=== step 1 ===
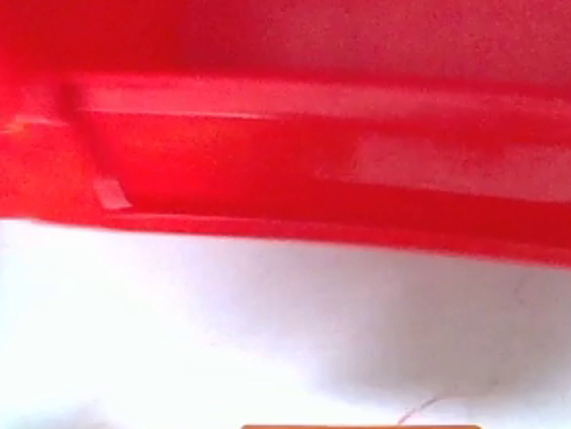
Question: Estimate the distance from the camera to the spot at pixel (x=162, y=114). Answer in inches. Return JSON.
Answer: {"value_in": 3.6}

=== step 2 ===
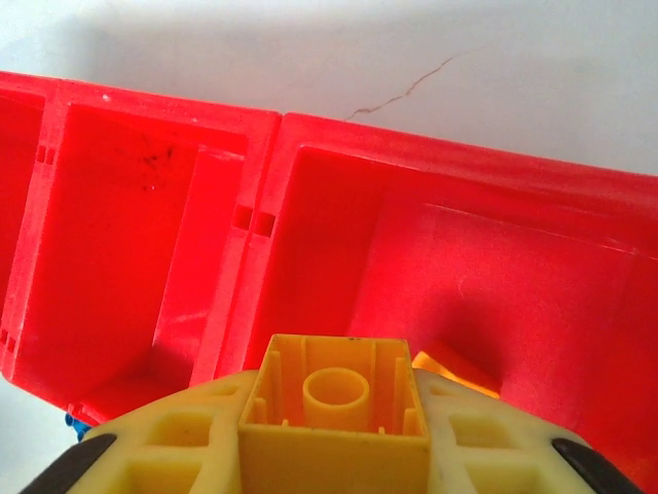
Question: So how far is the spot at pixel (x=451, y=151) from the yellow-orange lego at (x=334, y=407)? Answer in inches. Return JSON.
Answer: {"value_in": 2.6}

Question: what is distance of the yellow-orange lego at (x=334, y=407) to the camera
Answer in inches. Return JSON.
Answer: {"value_in": 3.1}

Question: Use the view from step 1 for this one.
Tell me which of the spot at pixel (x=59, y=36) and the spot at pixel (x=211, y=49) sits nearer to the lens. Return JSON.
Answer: {"value": "spot at pixel (x=59, y=36)"}

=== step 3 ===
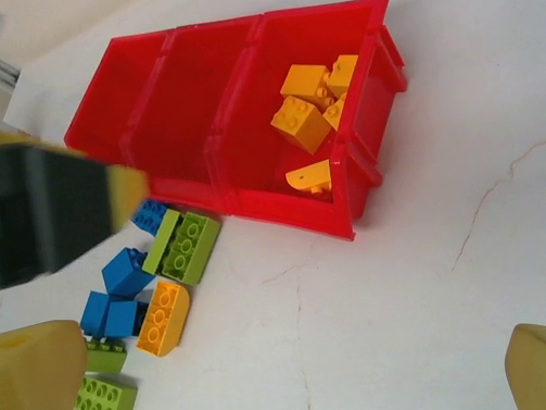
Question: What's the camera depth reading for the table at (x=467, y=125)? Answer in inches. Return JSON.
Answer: {"value_in": 12.7}

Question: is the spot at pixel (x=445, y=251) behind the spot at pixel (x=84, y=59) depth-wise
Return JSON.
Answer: {"value": false}

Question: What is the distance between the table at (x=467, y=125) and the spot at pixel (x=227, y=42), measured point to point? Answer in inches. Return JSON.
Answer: {"value_in": 9.7}

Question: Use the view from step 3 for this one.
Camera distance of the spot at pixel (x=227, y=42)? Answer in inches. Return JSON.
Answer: {"value_in": 17.0}

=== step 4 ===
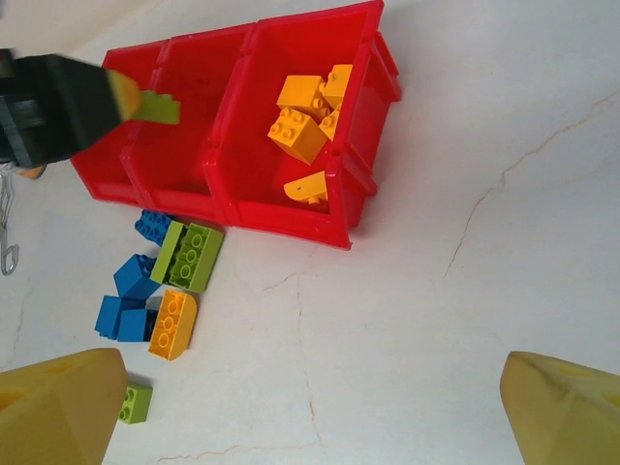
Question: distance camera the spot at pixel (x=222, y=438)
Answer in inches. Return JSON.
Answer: {"value_in": 13.0}

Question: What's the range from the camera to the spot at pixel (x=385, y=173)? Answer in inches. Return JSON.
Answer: {"value_in": 12.7}

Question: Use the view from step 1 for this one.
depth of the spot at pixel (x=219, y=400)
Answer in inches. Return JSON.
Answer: {"value_in": 5.6}

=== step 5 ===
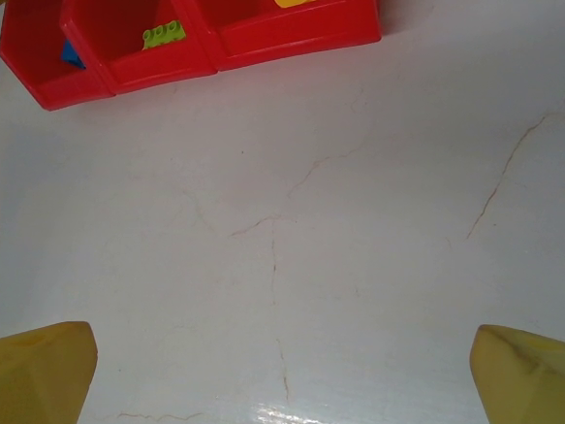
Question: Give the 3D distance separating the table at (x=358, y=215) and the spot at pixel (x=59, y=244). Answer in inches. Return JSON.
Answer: {"value_in": 13.1}

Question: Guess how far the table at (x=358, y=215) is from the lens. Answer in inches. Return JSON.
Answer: {"value_in": 9.3}

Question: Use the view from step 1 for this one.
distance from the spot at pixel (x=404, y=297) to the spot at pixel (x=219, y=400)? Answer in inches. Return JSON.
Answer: {"value_in": 1.6}

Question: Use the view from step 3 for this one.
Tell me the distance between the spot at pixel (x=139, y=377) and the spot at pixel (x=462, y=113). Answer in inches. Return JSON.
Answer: {"value_in": 14.7}

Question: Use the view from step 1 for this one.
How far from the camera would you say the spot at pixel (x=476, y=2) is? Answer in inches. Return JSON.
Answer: {"value_in": 4.9}

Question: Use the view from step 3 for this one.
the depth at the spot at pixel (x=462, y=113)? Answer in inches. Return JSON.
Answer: {"value_in": 12.9}

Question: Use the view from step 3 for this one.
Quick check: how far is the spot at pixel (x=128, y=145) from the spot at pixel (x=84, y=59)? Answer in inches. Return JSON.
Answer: {"value_in": 16.2}

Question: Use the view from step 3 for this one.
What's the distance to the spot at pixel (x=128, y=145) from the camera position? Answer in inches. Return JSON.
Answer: {"value_in": 16.5}

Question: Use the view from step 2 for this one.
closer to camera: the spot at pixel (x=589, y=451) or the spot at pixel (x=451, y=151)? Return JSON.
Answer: {"value": "spot at pixel (x=589, y=451)"}

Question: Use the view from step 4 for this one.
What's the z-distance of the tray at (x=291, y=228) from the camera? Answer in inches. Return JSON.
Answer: {"value_in": 12.3}

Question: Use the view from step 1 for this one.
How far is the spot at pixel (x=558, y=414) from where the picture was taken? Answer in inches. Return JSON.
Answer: {"value_in": 5.0}

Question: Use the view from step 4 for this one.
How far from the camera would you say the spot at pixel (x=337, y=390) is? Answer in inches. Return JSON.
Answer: {"value_in": 11.5}

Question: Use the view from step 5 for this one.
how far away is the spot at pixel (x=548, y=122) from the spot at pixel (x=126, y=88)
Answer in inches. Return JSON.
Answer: {"value_in": 12.3}

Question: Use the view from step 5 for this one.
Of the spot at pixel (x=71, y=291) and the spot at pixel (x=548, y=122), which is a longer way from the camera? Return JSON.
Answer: {"value": "spot at pixel (x=71, y=291)"}

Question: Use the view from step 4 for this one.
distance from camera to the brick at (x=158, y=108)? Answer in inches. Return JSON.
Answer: {"value_in": 12.3}

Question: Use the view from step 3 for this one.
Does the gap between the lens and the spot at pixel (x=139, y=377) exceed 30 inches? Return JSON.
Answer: {"value": false}

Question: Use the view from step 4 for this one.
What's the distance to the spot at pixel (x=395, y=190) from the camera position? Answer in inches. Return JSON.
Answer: {"value_in": 12.3}

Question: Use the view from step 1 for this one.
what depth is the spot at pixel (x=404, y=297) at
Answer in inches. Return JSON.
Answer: {"value_in": 5.2}

